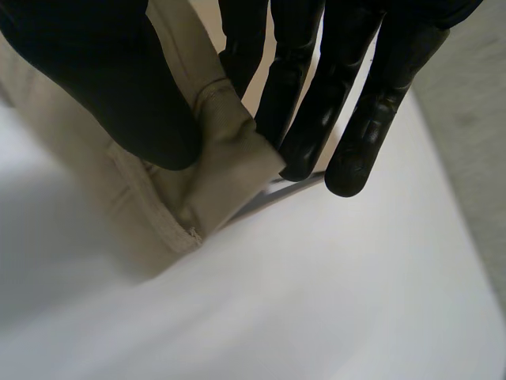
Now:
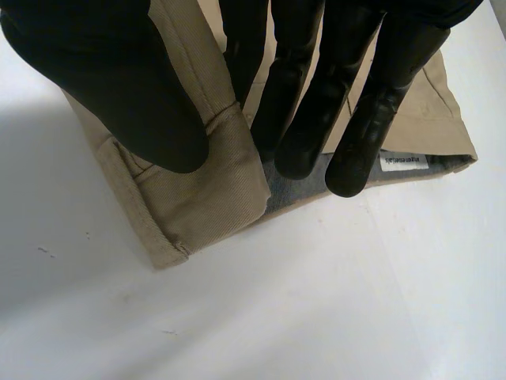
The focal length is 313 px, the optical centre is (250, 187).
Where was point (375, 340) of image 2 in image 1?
out of view
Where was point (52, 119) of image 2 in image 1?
out of view
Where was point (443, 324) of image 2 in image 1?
out of view
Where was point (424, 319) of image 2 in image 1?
out of view
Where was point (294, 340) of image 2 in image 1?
out of view
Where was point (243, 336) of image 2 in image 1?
out of view
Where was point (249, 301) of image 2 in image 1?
out of view
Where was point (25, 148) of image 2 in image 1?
out of view
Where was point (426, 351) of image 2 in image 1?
out of view
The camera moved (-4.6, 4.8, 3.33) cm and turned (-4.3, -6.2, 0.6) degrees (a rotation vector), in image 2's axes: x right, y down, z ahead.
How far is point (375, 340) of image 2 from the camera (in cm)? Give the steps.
Match in image 1: out of view, so can't triangulate
Depth by eye ~ 20.6 cm
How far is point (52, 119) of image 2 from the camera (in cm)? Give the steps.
Match in image 1: out of view, so can't triangulate
Depth by eye ~ 13.5 cm
